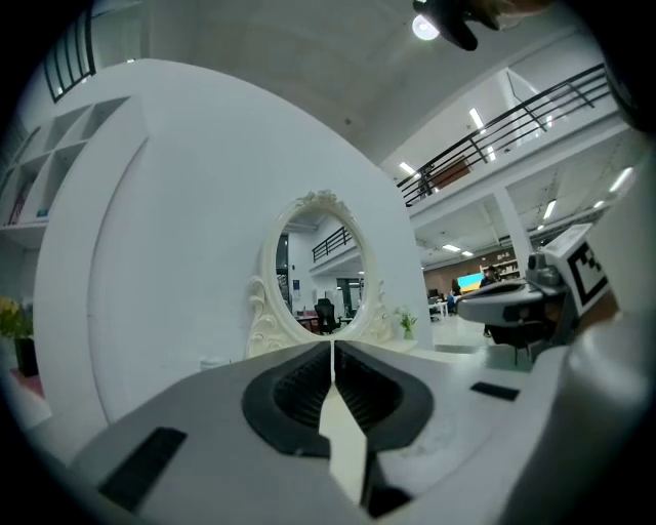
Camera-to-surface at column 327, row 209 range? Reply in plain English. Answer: The distance between the lens and the surface at column 327, row 209 is 73.5 cm.
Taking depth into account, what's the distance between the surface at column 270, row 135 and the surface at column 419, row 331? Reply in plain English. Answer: The direct distance between the surface at column 270, row 135 and the surface at column 419, row 331 works out to 154.2 cm.
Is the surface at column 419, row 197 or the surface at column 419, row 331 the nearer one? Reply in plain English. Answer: Between the surface at column 419, row 197 and the surface at column 419, row 331, the one that comes first in depth is the surface at column 419, row 331.
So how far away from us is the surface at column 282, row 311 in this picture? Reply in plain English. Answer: The estimated depth of the surface at column 282, row 311 from the camera is 49.7 cm.
